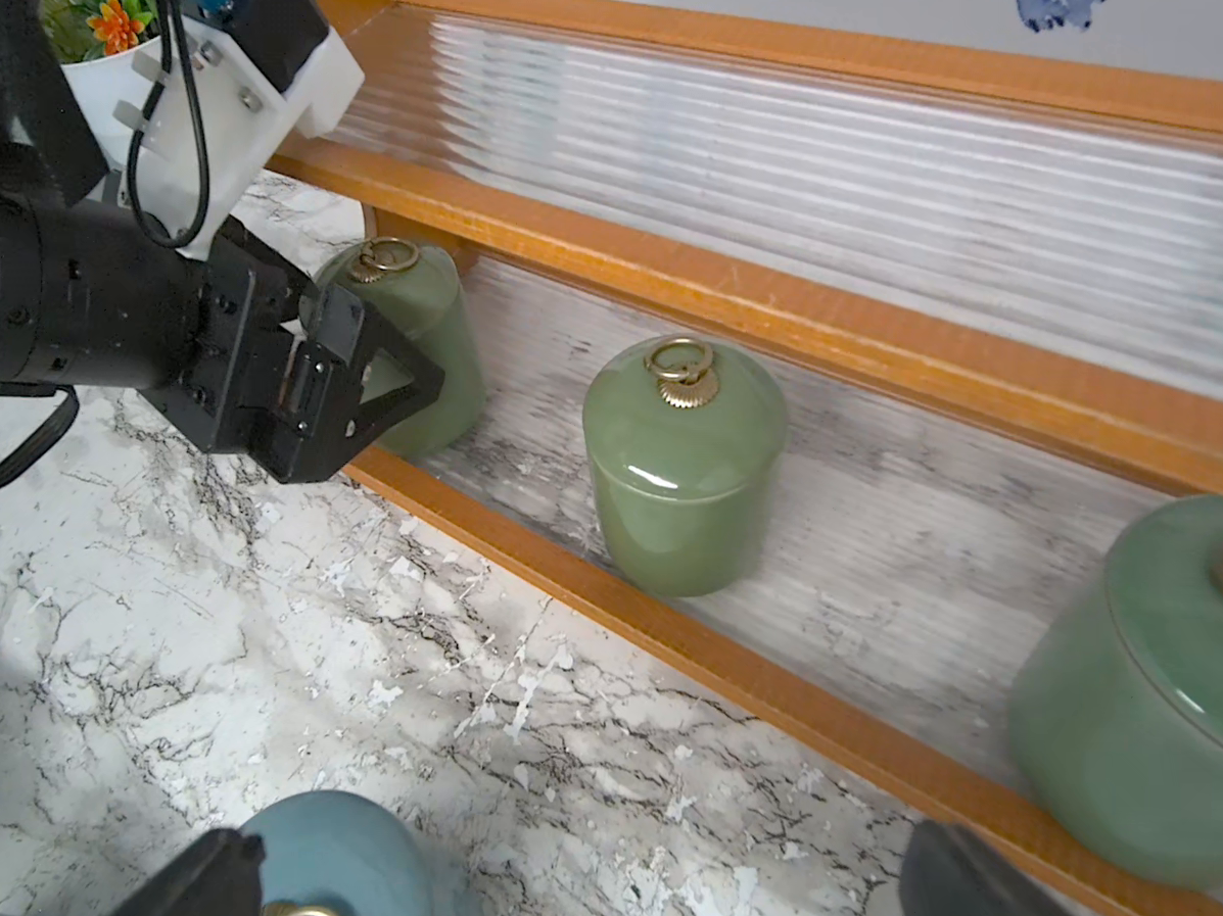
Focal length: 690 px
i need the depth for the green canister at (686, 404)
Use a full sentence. In this image, the depth of the green canister at (686, 404) is roughly 23.8 cm.
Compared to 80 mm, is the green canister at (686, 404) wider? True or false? False
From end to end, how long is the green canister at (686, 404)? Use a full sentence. Lengthwise, the green canister at (686, 404) comes in at around 9.5 cm.
